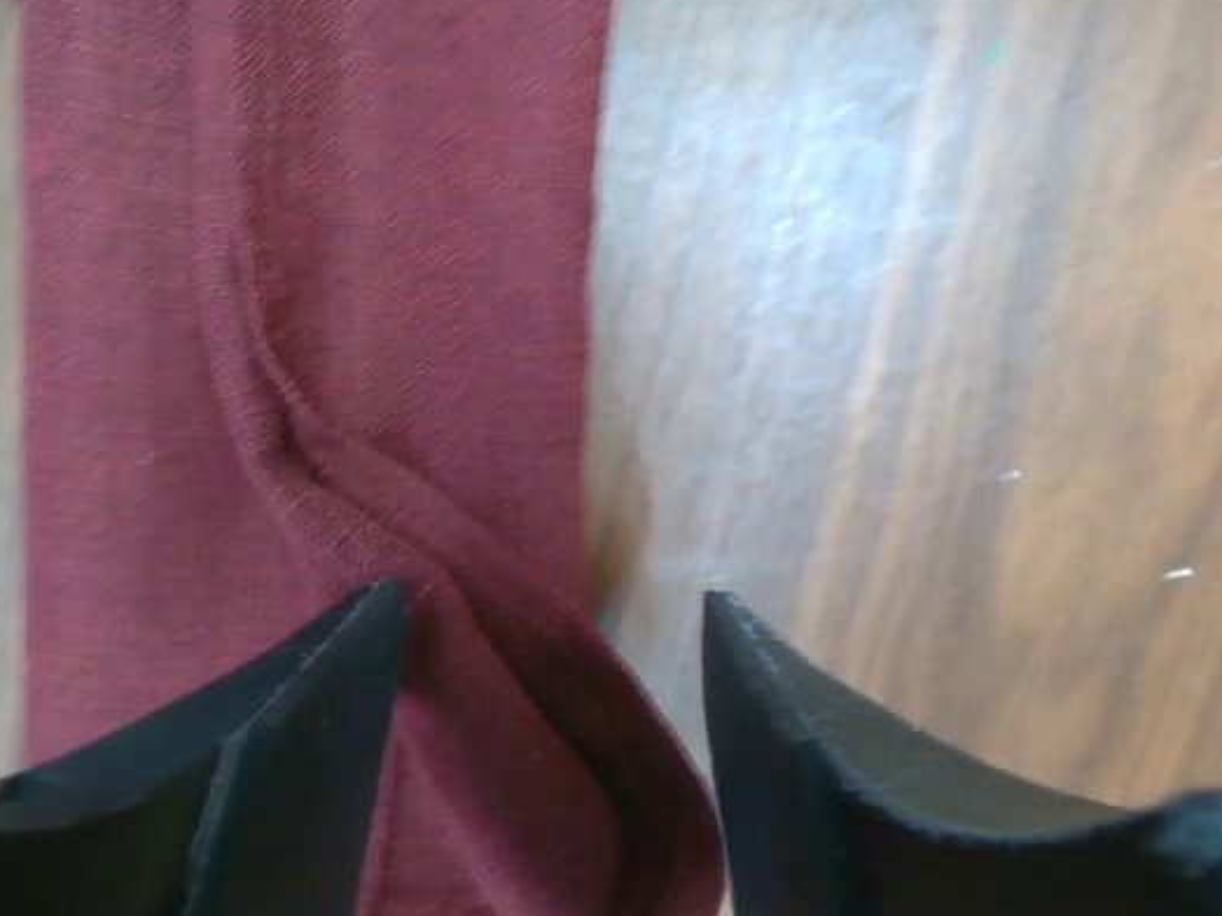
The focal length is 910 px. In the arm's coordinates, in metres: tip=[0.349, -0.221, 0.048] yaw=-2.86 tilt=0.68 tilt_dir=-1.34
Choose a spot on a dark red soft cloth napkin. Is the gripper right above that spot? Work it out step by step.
Dark red soft cloth napkin: pixel (311, 106)
Spot straight below the gripper: (548, 579)
Gap right in the picture ≈ -0.040 m
Gap up in the picture ≈ 0.081 m
Picture right, in the arm's axes = (cos(yaw), sin(yaw)) = (cos(-2.86), sin(-2.86)) = (-0.961, -0.278)
Picture up, in the arm's axes = (-sin(yaw), cos(yaw)) = (0.278, -0.961)
Move = gap right · picture right + gap up · picture up = -0.040 · (-0.961, -0.278) + 0.081 · (0.278, -0.961) = (0.061, -0.067) m
New position = tip + move = (0.349, -0.221) + (0.061, -0.067) = (0.410, -0.288) m
Distance to move = √(0.061² + (-0.067)²) = 0.091 m
Lined up (within 0.02 m)? 0.091 ≥ 0.02, so no
